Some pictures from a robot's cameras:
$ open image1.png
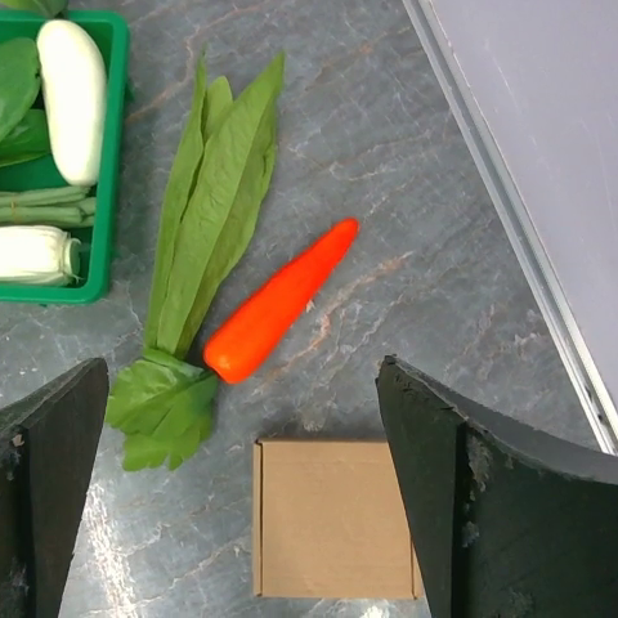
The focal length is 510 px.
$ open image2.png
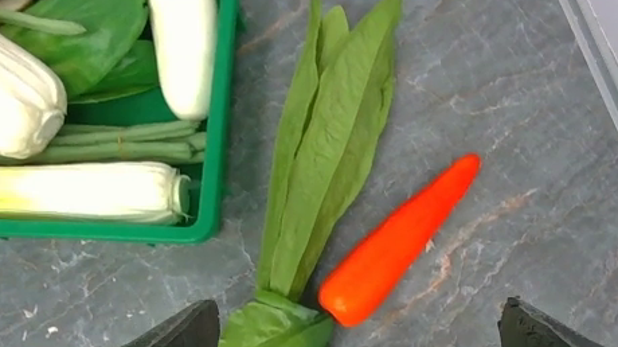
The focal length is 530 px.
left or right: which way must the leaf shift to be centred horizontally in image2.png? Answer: right
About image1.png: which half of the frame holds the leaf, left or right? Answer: left
